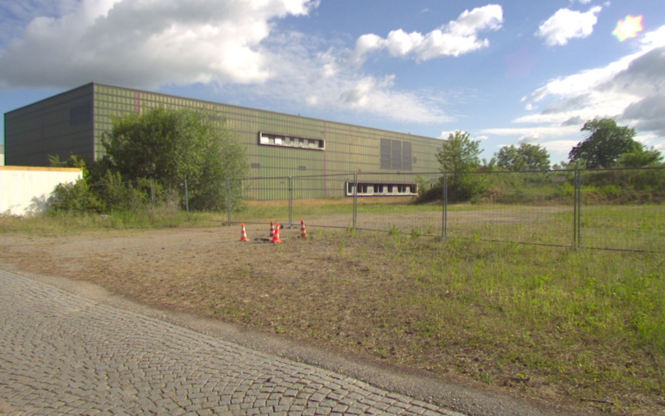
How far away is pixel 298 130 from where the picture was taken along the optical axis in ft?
191

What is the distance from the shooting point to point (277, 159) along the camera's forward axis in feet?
183

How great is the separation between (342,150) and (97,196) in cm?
4157

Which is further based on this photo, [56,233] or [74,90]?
[74,90]

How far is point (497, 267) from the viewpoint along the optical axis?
8.89 metres

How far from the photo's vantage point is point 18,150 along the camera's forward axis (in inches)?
2012

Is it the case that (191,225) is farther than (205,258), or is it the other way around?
(191,225)

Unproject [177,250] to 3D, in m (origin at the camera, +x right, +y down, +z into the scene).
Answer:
(-3.80, 1.01, 12.01)

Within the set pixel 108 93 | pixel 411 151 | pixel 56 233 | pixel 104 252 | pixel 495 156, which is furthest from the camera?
pixel 411 151

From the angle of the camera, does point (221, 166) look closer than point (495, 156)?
Yes

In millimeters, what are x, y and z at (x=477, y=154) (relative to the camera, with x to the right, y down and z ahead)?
(16106, -5817, 55821)

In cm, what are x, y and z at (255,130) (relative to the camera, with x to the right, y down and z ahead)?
(-837, -817, 5316)

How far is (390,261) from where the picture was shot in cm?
994

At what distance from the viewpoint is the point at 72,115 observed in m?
42.2

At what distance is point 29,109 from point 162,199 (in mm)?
31148

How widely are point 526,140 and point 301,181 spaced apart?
129 feet

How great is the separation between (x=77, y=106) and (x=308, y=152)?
26422 mm

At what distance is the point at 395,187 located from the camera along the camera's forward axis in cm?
7505

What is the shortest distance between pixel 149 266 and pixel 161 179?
785 inches

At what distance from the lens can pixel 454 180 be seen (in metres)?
55.6

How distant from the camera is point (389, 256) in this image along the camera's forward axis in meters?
9.61

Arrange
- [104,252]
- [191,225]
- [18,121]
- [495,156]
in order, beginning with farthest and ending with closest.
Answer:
[495,156] → [18,121] → [191,225] → [104,252]

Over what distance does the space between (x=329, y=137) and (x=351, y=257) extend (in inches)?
2115
